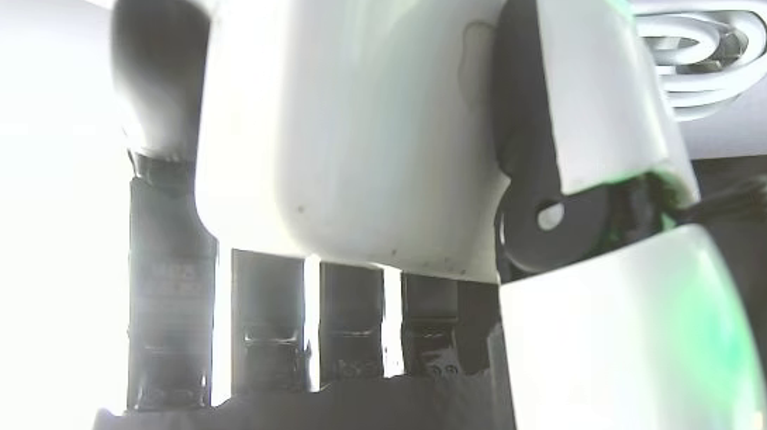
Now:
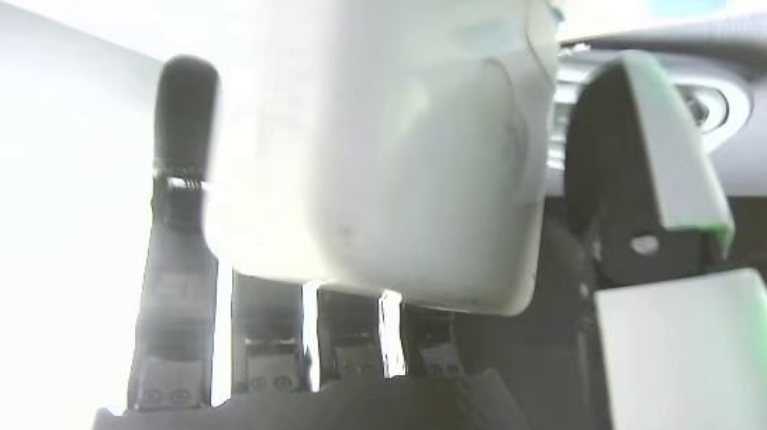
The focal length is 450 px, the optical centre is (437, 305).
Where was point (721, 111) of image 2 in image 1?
[761, 43]
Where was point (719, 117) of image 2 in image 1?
[758, 49]
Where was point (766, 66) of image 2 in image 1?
out of view
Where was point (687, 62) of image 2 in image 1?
out of view
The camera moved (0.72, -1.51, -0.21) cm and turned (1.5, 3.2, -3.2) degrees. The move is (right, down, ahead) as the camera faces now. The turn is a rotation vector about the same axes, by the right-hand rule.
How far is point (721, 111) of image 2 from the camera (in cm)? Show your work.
Same point in image 1: (761, 43)
Lens distortion: too large to triangulate
Depth ~ 21.4 cm
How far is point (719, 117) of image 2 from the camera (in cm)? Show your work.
Same point in image 1: (758, 49)
Lens distortion: too large to triangulate
Depth ~ 21.6 cm
